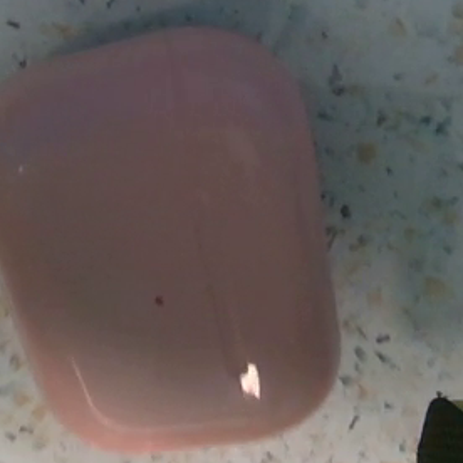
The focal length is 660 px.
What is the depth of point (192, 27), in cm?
9.0
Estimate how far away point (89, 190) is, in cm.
9.2
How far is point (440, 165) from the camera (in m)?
0.096
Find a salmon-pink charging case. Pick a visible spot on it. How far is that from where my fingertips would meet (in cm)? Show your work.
Where the fingertips would meet: at (159, 433), depth ≈ 9.3 cm
Salmon-pink charging case: at (156, 234), depth ≈ 9.4 cm
Ahead = object depth − fingertip depth = 9.4 − 9.3 = 0.1 cm
Right of the fingertips ≈ 0.0 cm
Down from the fingertips ≈ -2.8 cm
Distance = √(ahead² + right² + down²) = √(0.1² + 0.0² + (-2.8)²) = 2.8 cm
